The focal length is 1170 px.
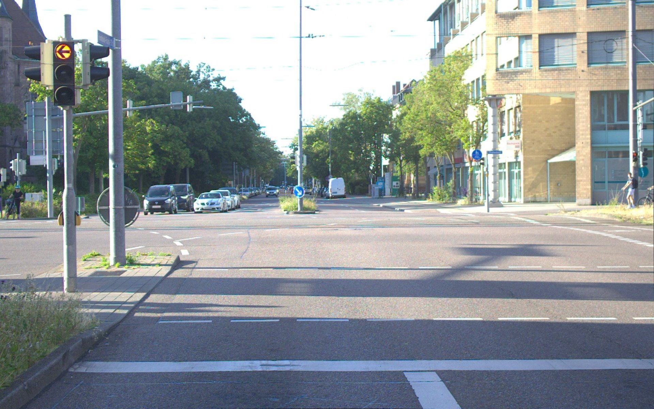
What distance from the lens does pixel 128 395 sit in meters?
8.21

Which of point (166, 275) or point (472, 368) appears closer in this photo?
point (472, 368)

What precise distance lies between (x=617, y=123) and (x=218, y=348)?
62.6 m

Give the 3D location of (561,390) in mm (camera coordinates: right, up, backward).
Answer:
(1702, -1358, -8399)

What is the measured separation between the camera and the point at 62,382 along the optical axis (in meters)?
8.72

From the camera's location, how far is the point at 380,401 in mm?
8034

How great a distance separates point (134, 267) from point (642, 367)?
10643mm

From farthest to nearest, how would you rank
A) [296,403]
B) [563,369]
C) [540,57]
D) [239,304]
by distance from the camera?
[540,57], [239,304], [563,369], [296,403]

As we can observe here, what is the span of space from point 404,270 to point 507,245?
5.67 metres

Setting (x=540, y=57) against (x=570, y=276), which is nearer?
(x=570, y=276)

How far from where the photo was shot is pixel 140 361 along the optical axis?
32.1ft

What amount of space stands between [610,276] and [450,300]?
4101 mm

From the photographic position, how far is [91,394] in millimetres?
8195

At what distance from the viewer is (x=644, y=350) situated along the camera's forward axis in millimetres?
10233

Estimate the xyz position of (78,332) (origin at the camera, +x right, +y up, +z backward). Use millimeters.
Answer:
(-2185, -1165, -10354)

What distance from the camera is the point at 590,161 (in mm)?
69724

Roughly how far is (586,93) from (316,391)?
209ft

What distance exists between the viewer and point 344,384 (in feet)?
28.5

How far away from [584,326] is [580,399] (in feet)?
12.3

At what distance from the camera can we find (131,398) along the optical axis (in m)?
8.14

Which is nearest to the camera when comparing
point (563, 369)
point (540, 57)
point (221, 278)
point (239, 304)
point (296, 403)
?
point (296, 403)

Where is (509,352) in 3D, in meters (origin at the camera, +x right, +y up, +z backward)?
(1.63, -1.33, -10.29)

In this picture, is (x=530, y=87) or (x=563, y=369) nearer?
(x=563, y=369)
